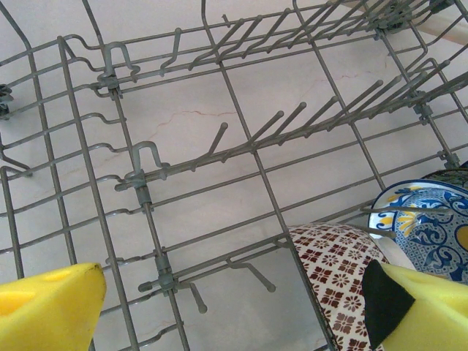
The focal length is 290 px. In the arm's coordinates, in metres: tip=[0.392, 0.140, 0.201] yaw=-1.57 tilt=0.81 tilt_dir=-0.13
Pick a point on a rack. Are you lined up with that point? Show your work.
Rack: pixel (421, 82)
Going straight down, the gripper lands at: (209, 276)
Offset right in the image ≈ 0.230 m
Offset up in the image ≈ 0.206 m
Image right, in the arm's axes = (cos(yaw), sin(yaw)) = (cos(-1.57), sin(-1.57)) = (0.001, -1.000)
Image up, in the arm's axes = (-sin(yaw), cos(yaw)) = (1.000, 0.001)
Move = offset right × image right + offset up × image up = 0.230 × (0.001, -1.000) + 0.206 × (1.000, 0.001) = (0.206, -0.230) m
New position = tip + move = (0.392, 0.140) + (0.206, -0.230) = (0.598, -0.090) m
Length of the move = √(0.206² + (-0.230)²) = 0.309 m
Lined up (within 0.02 m)? 0.309 ≥ 0.02, so no
